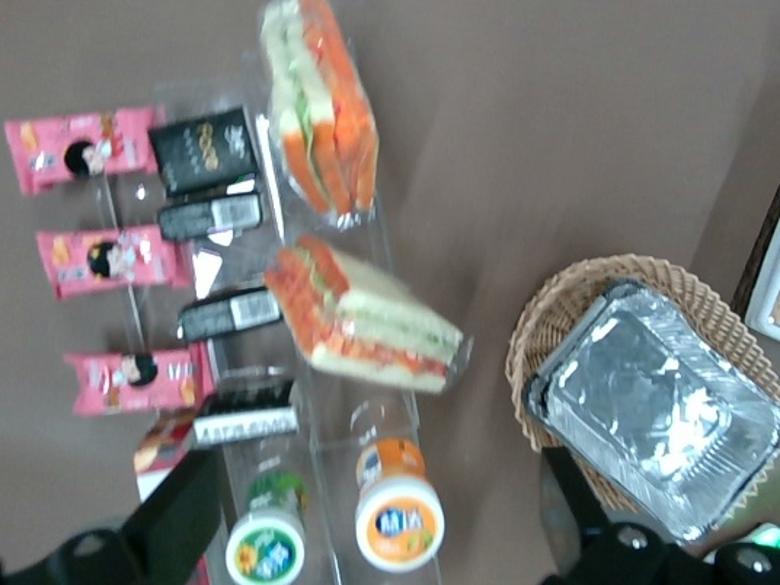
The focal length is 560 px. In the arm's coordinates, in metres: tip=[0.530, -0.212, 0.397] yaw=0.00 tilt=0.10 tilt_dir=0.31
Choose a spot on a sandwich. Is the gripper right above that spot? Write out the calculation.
Sandwich: at (363, 320)
Spot straight below the gripper: (376, 327)
Offset right in the image ≈ -0.007 m
Offset up in the image ≈ 0.005 m
Image right, in the arm's axes = (cos(yaw), sin(yaw)) = (cos(0.00), sin(0.00)) = (1.000, 0.000)
Image up, in the arm's axes = (-sin(yaw), cos(yaw)) = (0.000, 1.000)
Move = offset right * image right + offset up * image up = -0.007 * (1.000, 0.000) + 0.005 * (0.000, 1.000) = (-0.007, 0.005) m
Target = tip + move = (0.530, -0.212) + (-0.007, 0.005) = (0.523, -0.207) m
Length of the move = sqrt((-0.007)^2 + 0.005^2) = 0.009 m
Lined up (within 0.02 m)? 0.009 < 0.02, so yes
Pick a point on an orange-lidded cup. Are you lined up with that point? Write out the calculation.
Orange-lidded cup: at (400, 524)
Spot straight below the gripper: (376, 327)
Offset right in the image ≈ 0.011 m
Offset up in the image ≈ -0.125 m
Image right, in the arm's axes = (cos(yaw), sin(yaw)) = (cos(0.00), sin(0.00)) = (1.000, 0.000)
Image up, in the arm's axes = (-sin(yaw), cos(yaw)) = (0.000, 1.000)
Move = offset right * image right + offset up * image up = 0.011 * (1.000, 0.000) + (-0.125) * (0.000, 1.000) = (0.011, -0.125) m
Target = tip + move = (0.530, -0.212) + (0.011, -0.125) = (0.541, -0.337) m
Length of the move = sqrt(0.011^2 + (-0.125)^2) = 0.125 m
Lined up (within 0.02 m)? 0.125 >= 0.02, so no
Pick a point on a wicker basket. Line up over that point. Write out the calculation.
Wicker basket: at (566, 312)
Spot straight below the gripper: (376, 327)
Offset right in the image ≈ 0.183 m
Offset up in the image ≈ -0.036 m, ignoring height (the point only appears above the landing spot because of the viewpoint)
Image right, in the arm's axes = (cos(yaw), sin(yaw)) = (cos(0.00), sin(0.00)) = (1.000, 0.000)
Image up, in the arm's axes = (-sin(yaw), cos(yaw)) = (0.000, 1.000)
Move = offset right * image right + offset up * image up = 0.183 * (1.000, 0.000) + (-0.036) * (0.000, 1.000) = (0.183, -0.036) m
Target = tip + move = (0.530, -0.212) + (0.183, -0.036) = (0.713, -0.248) m
Length of the move = sqrt(0.183^2 + (-0.036)^2) = 0.187 m
Lined up to begin with (within 0.02 m)? 0.187 >= 0.02, so no
